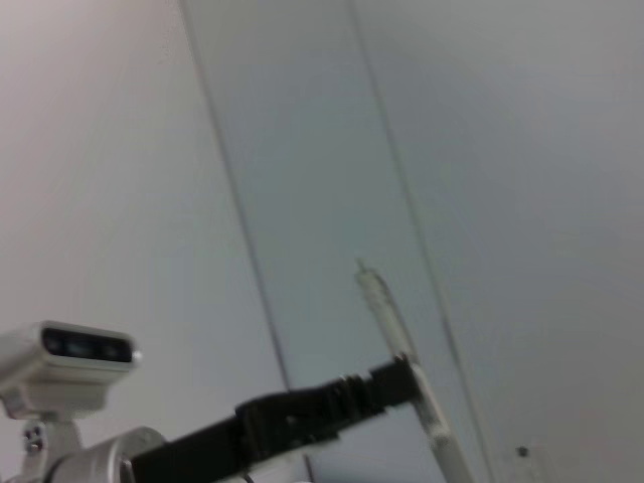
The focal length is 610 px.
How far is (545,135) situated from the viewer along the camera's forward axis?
1.653ft

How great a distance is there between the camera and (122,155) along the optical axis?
0.87 meters

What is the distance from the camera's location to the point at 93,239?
825 millimetres

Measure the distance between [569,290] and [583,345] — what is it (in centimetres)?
4.7

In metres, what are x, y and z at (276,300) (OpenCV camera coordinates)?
(-0.078, 0.085, 0.904)

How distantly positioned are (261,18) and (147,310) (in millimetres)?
420

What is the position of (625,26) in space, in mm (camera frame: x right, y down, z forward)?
(211, -155, 438)

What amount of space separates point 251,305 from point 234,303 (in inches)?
1.05

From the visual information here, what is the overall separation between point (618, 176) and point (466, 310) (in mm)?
201

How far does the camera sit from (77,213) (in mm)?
820

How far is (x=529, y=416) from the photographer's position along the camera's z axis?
56.8cm

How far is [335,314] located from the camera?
0.79 m

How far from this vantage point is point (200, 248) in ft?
2.98

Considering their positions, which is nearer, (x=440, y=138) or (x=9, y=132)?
(x=440, y=138)

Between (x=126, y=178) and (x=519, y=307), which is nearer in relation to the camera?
(x=519, y=307)

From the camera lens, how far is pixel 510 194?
0.54 meters
